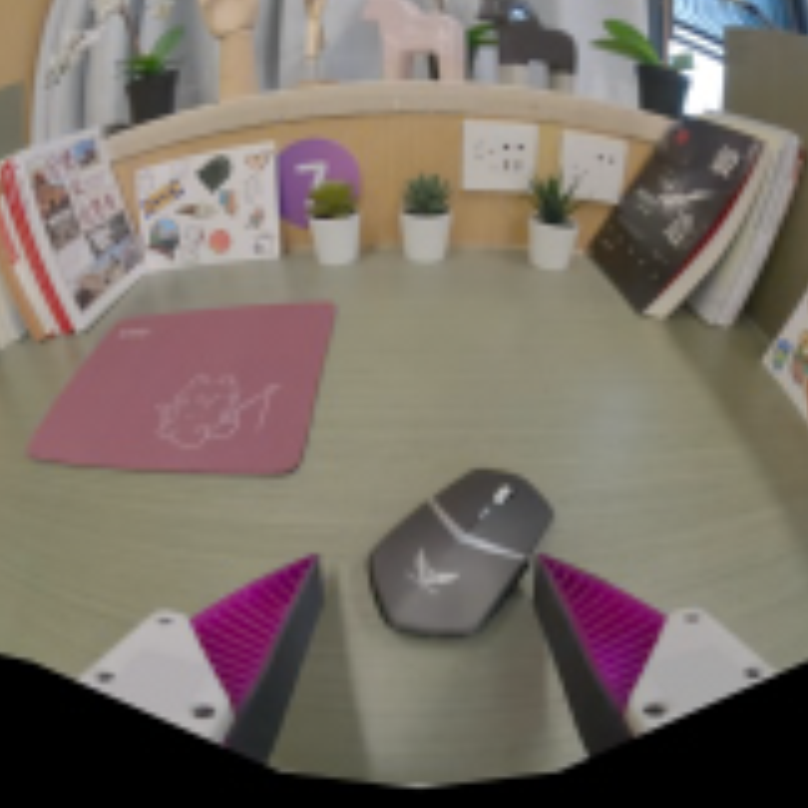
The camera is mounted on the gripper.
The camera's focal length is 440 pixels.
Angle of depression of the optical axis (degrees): 41
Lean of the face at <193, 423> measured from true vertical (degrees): 89
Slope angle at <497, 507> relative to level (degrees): 7
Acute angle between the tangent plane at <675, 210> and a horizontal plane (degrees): 63
